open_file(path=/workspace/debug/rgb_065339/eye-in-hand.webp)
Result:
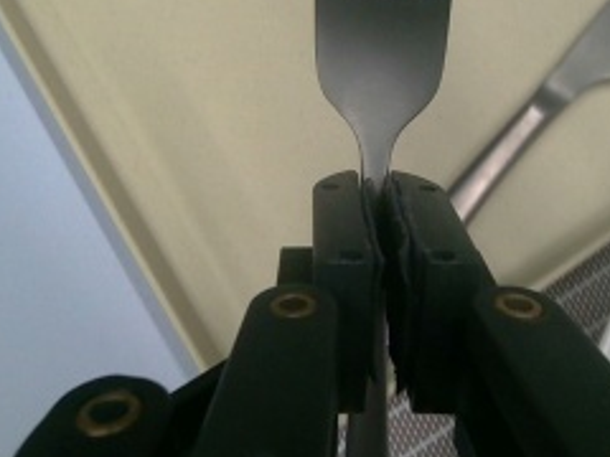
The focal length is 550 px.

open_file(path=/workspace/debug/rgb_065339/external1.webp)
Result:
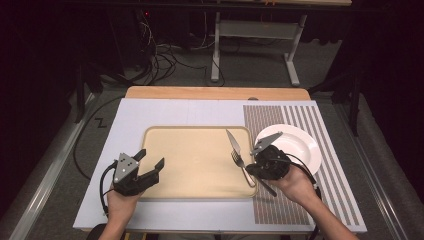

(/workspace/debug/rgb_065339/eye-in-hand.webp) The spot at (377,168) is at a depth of 94 mm.
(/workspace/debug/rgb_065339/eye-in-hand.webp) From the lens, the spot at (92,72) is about 195 mm away.
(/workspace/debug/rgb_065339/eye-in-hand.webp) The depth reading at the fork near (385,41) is 96 mm.
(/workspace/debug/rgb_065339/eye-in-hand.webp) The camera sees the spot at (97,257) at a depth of 185 mm.
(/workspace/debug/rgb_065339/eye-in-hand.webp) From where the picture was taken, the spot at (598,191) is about 178 mm away.
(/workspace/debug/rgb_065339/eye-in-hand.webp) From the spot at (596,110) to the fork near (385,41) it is 124 mm.
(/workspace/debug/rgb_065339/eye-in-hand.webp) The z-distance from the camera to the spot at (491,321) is 65 mm.
